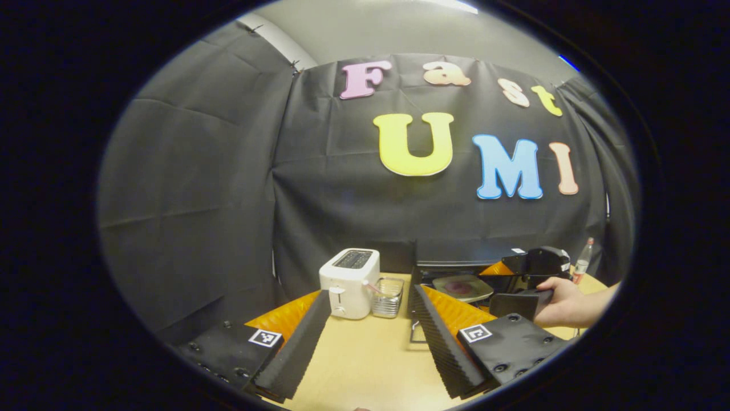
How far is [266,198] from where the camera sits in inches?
28.59

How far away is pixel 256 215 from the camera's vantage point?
2.218 feet

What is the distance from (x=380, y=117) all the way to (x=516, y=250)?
810 mm

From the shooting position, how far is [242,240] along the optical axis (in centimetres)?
60.6

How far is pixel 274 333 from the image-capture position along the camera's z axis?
2.57 inches

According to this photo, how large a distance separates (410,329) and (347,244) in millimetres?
521

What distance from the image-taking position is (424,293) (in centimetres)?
12.5

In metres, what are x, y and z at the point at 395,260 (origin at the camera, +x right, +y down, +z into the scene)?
(0.130, 0.256, 0.774)

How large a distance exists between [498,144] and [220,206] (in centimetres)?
119.9

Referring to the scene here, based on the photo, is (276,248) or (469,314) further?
(276,248)

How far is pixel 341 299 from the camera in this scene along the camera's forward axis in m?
0.43

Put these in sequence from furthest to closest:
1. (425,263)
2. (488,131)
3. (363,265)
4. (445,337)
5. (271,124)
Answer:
(271,124), (488,131), (363,265), (425,263), (445,337)

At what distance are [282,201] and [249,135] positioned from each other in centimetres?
39.6

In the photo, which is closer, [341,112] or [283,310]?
[283,310]

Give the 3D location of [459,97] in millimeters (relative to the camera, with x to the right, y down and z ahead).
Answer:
(458, -626, 646)

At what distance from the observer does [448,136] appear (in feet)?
2.21

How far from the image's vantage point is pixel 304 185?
31.85 inches

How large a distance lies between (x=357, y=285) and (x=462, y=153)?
70.0 centimetres

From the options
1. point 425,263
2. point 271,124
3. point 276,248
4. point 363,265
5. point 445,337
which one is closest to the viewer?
point 445,337

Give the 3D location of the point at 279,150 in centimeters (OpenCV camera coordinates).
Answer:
(-44.0, -34.2, 81.1)

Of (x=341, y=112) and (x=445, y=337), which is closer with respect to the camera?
(x=445, y=337)

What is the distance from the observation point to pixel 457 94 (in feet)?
2.12

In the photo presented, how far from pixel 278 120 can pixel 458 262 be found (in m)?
1.03
